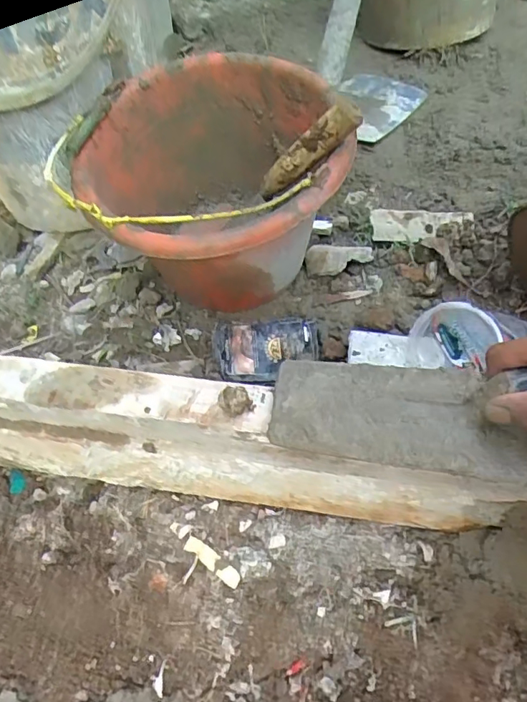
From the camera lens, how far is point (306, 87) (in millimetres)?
616

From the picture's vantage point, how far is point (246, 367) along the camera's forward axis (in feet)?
1.857

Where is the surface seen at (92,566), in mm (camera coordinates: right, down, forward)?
(-160, 202, 496)

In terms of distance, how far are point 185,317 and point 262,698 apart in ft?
1.361

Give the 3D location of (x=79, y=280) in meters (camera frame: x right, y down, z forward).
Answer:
(-0.254, -0.097, 0.729)

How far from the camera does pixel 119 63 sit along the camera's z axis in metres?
0.654

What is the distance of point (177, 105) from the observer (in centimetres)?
66.0

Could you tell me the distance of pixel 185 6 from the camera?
1.642 metres

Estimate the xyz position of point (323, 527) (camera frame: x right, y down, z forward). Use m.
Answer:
(0.054, 0.160, 0.476)

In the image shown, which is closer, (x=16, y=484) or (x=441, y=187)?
(x=16, y=484)

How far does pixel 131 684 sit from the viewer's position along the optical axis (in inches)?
19.35

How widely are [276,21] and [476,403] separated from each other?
1572mm

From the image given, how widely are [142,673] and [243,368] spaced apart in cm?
30.5

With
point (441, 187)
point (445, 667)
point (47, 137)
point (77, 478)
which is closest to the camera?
point (445, 667)

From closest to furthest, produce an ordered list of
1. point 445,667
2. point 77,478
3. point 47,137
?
point 445,667, point 77,478, point 47,137

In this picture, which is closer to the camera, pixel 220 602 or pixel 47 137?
pixel 220 602

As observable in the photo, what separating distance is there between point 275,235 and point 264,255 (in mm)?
82

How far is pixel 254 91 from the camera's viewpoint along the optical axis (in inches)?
26.08

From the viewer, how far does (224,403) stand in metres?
0.390

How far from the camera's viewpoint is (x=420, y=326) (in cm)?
53.8

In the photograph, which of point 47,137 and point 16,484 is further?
point 47,137

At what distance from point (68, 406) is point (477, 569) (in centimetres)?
36.2

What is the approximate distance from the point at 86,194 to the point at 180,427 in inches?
10.33
